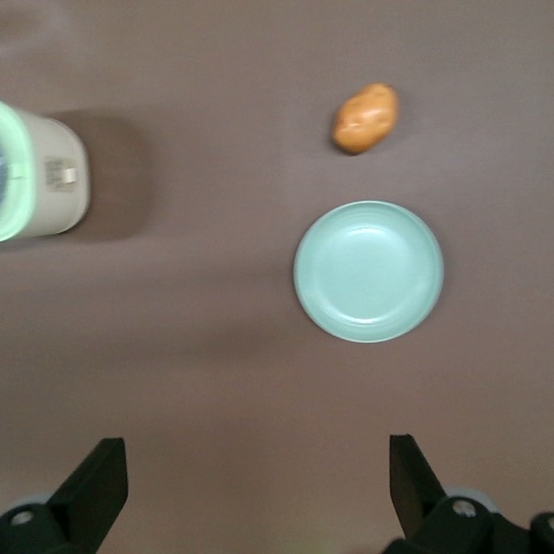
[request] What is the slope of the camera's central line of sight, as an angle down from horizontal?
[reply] ~79 deg
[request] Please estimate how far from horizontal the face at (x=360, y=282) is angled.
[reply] ~1 deg
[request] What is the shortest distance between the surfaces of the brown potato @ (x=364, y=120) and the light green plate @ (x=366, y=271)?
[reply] ~6.4 centimetres
